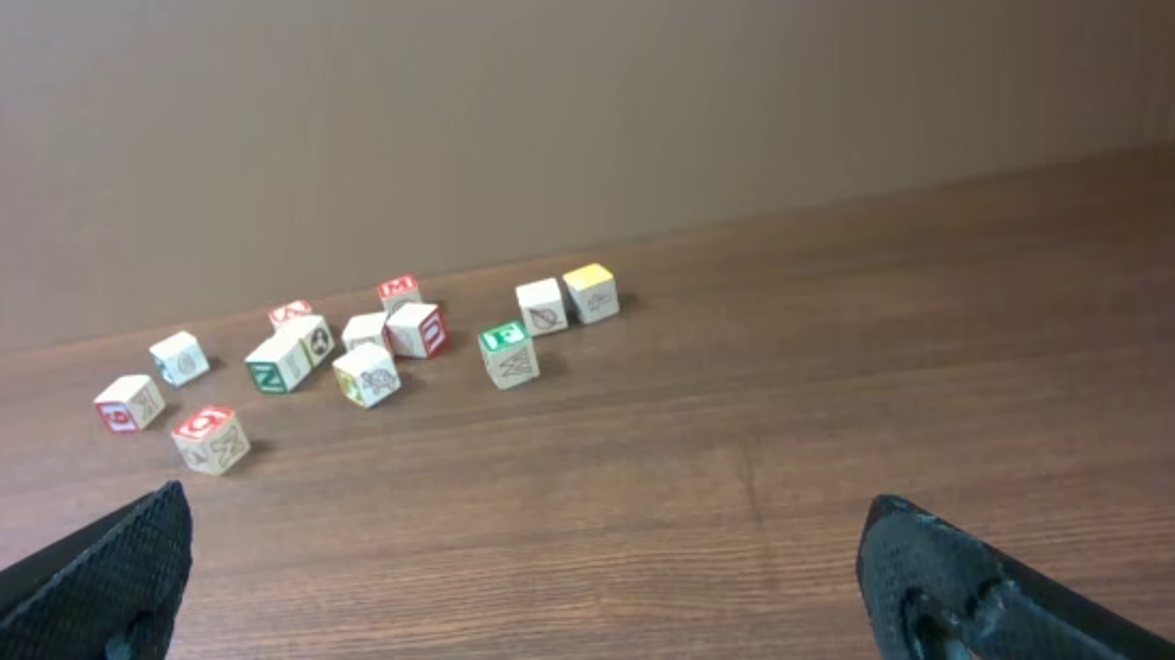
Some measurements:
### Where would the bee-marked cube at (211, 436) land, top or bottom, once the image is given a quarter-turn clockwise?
Top

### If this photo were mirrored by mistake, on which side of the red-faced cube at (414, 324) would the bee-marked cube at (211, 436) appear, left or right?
Right

